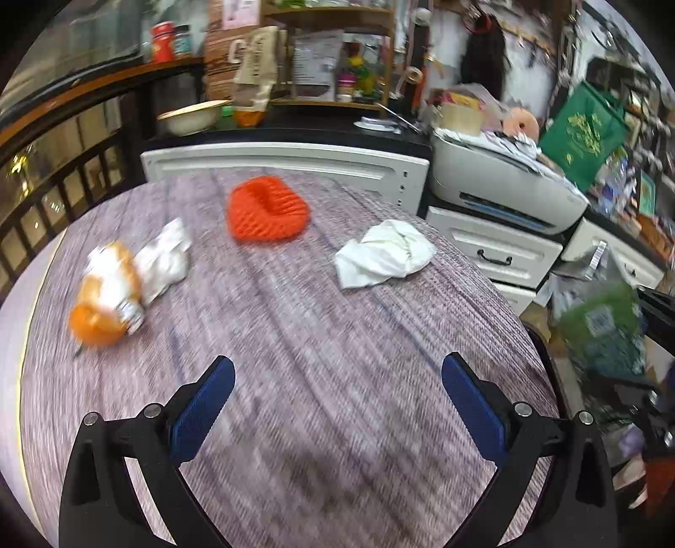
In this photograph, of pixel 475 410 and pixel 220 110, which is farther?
pixel 220 110

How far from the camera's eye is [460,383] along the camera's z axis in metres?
0.090

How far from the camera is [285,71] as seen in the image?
22.72 inches

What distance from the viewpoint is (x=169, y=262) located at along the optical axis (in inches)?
7.70

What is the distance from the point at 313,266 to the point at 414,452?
17.5 cm

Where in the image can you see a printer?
(498, 186)

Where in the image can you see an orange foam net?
(266, 207)

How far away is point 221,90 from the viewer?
0.612 m

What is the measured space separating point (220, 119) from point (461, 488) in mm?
852

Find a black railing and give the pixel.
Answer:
(63, 186)

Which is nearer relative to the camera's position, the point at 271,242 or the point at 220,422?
the point at 220,422

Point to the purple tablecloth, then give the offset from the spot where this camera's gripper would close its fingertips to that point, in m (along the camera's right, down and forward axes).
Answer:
(317,337), offset (-0.015, 0.005, 0.054)

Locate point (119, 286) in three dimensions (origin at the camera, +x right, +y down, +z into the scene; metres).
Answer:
(-0.172, 0.002, 0.149)

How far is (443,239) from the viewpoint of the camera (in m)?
0.278

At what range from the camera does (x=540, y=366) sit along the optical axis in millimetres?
169

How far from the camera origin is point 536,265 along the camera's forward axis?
0.583 m

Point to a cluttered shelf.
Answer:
(329, 55)

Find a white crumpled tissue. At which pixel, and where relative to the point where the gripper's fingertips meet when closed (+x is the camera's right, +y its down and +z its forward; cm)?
[386,253], offset (4.2, -6.1, 9.4)

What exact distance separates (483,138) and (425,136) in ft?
0.448

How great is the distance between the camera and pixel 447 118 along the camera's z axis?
44.0cm

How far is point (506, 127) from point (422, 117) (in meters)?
0.392

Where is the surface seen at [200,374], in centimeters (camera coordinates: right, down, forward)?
(-9.7, 6.4, 15.5)

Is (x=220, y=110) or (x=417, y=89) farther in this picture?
(x=417, y=89)
